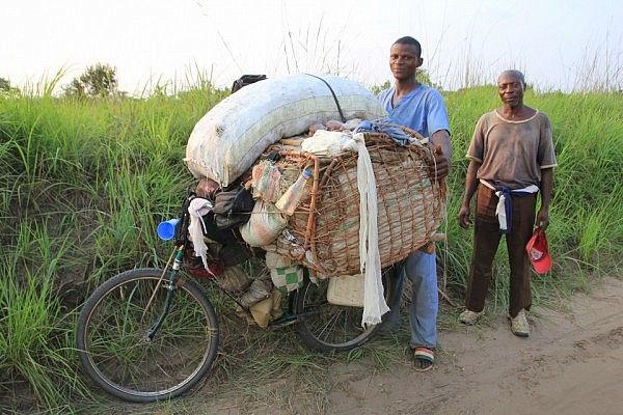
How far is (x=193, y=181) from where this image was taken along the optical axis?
12.0 ft

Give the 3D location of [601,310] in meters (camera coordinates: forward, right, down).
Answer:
(3.97, 2.31, 0.82)

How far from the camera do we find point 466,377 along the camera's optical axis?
311 cm

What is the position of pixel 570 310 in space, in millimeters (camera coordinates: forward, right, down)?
(3975, 2065, 824)

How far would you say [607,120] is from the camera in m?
5.84

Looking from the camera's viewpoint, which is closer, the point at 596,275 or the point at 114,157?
the point at 114,157

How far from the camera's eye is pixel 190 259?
110 inches

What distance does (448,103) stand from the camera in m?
5.82

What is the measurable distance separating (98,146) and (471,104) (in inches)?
163

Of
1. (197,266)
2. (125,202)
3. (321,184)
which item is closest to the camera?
(321,184)

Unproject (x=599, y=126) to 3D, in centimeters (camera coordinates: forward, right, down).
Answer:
(561, 324, -92)

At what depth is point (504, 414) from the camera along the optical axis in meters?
2.79

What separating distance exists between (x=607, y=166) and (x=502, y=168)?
105 inches

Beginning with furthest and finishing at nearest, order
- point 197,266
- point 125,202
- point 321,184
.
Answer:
point 125,202 → point 197,266 → point 321,184

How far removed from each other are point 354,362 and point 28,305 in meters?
1.93

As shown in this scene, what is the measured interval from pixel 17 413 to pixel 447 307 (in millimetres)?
2929

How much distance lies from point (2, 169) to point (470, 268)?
3343 mm

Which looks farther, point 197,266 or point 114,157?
point 114,157

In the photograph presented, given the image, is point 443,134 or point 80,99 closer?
point 443,134

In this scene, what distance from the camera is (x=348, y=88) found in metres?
2.71

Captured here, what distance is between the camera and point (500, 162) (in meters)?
3.54

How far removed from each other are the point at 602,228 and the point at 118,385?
14.8 feet

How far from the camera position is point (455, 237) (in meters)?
4.17
